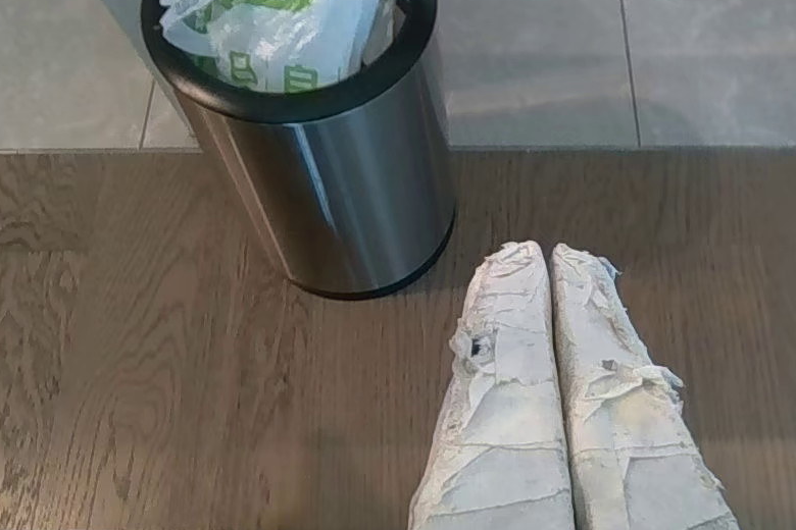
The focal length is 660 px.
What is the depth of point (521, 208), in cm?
77.8
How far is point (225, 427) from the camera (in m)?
0.68
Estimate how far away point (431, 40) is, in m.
0.47
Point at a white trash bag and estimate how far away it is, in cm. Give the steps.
Location: (275, 10)
Edge pixels: (163, 14), (391, 14)
Span in the image = 391 − 163 = 228 px
Real span ≈ 15.2 cm
Distance = focal length × real span / span in the image = 660 × 15.2 / 228 = 44.0 cm
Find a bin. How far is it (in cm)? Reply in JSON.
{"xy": [329, 153], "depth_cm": 48.1}
